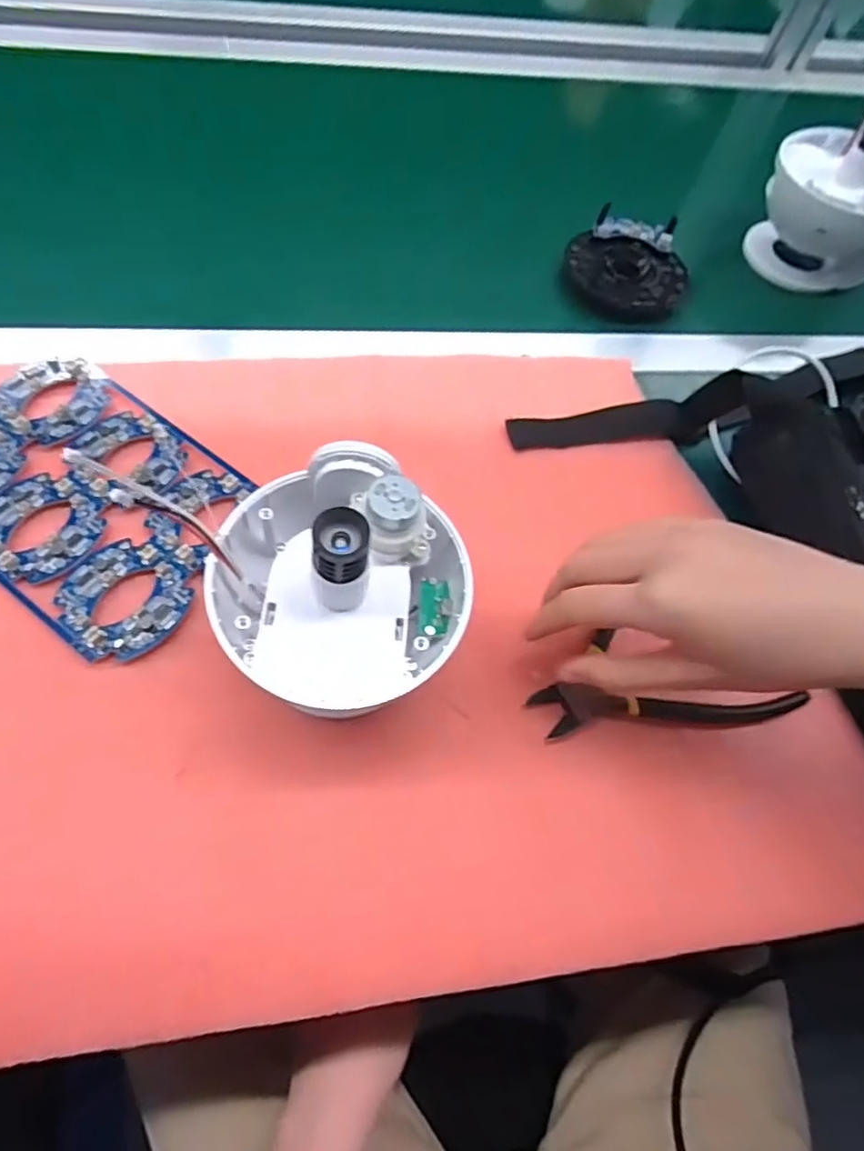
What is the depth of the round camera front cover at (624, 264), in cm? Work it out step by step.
Edge pixels: (559, 270), (688, 270)
Physical size ≈ 10.6 cm
Size in the image = 688 − 559 = 129 px
Focal length ≈ 620 px
Distance = focal length × physical size ÷ size in the image = 620 × 10.6 ÷ 129 = 50.9 cm
